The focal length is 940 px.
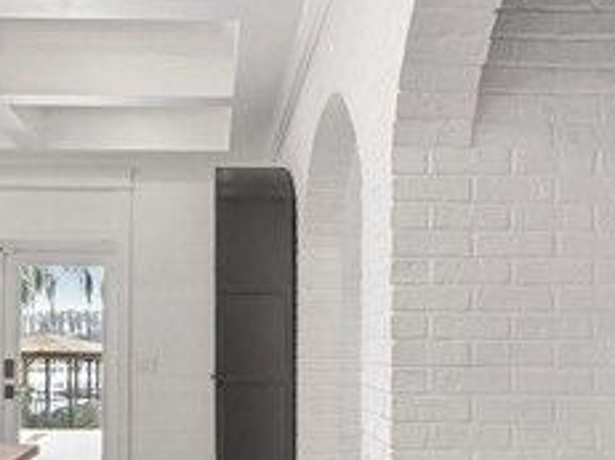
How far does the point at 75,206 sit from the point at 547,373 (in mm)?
5301

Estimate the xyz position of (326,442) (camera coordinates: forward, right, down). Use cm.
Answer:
(464, 9, 106)

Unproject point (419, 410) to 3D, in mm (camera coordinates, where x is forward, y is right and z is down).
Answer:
(2356, 278, 456)

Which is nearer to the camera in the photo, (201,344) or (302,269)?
(302,269)

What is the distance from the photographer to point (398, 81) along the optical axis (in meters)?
2.42

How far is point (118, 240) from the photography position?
23.3 feet

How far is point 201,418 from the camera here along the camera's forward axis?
22.9ft

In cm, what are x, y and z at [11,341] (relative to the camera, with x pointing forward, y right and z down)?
(708, -228, 86)

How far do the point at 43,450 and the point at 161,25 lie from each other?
11.5 feet

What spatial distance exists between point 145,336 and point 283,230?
8.04 ft

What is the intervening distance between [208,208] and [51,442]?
2185 millimetres

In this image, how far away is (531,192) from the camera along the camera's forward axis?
8.10ft

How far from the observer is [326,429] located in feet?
15.2

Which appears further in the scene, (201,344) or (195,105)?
(201,344)

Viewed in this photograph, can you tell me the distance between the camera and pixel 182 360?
23.0 feet

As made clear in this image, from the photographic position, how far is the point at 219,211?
4986 millimetres

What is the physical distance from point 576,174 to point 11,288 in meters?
5.54

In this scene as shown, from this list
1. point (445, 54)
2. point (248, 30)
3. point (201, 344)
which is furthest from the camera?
point (201, 344)

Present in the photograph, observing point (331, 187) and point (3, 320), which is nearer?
point (331, 187)

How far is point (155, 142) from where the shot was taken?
21.8 feet

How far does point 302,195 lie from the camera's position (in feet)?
15.8

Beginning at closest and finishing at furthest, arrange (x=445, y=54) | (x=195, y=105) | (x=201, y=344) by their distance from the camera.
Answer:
1. (x=445, y=54)
2. (x=195, y=105)
3. (x=201, y=344)

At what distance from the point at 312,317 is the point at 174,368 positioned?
256 centimetres
